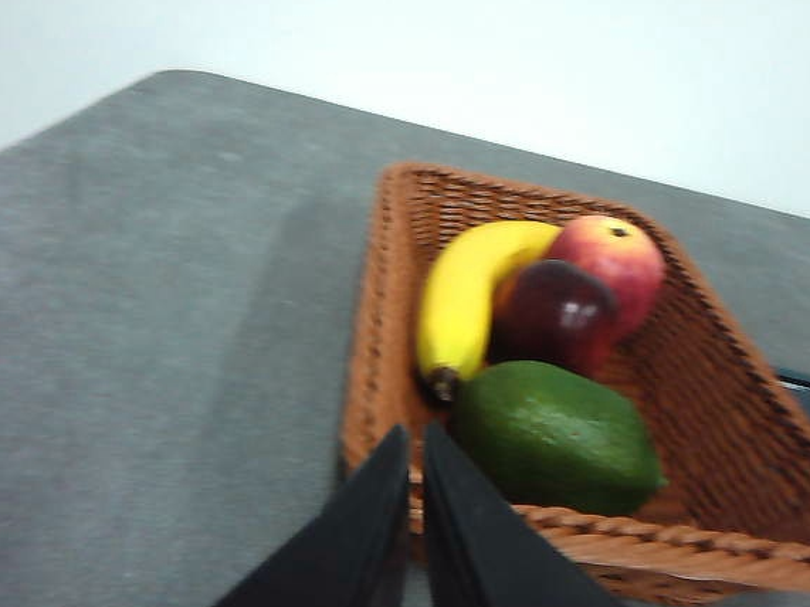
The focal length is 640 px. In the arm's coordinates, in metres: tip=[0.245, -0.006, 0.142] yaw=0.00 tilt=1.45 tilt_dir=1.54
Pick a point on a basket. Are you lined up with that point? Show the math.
Basket: at (756, 511)
Where the gripper would land, going straight down: below the picture
Error right in the picture ~ 0.160 m
Error up in the picture ~ 0.097 m
Picture right, in the arm's axes = (cos(yaw), sin(yaw)) = (cos(0.00), sin(0.00)) = (1.000, 0.000)
Picture up, in the arm's axes = (-sin(yaw), cos(yaw)) = (0.000, 1.000)
Move = error right * picture right + error up * picture up = 0.160 * (1.000, 0.000) + 0.097 * (0.000, 1.000) = (0.160, 0.097) m
Goal = tip + move = (0.245, -0.006) + (0.160, 0.097) = (0.405, 0.091) m
Distance to move = sqrt(0.160**2 + 0.097**2) = 0.187 m
Lined up (within 0.02 m)? 0.187 >= 0.02, so no
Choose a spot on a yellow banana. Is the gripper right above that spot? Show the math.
Yellow banana: at (480, 258)
Where the gripper would land, going straight down: below the picture
Error right in the picture ~ 0.048 m
Error up in the picture ~ 0.229 m
Picture right, in the arm's axes = (cos(yaw), sin(yaw)) = (cos(0.00), sin(0.00)) = (1.000, 0.000)
Picture up, in the arm's axes = (-sin(yaw), cos(yaw)) = (0.000, 1.000)
Move = error right * picture right + error up * picture up = 0.048 * (1.000, 0.000) + 0.229 * (0.000, 1.000) = (0.048, 0.229) m
Goal = tip + move = (0.245, -0.006) + (0.048, 0.229) = (0.293, 0.223) m
Distance to move = sqrt(0.048**2 + 0.229**2) = 0.234 m
Lined up (within 0.02 m)? 0.234 >= 0.02, so no
